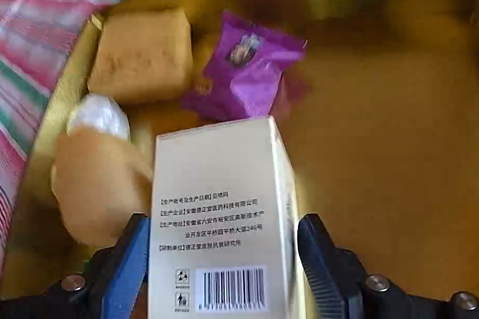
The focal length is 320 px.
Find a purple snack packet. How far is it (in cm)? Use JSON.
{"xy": [241, 76], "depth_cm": 16.3}
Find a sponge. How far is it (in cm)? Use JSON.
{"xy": [145, 59], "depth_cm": 19.7}
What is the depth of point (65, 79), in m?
0.196
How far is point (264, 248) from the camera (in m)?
0.097
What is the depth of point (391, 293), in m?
0.068
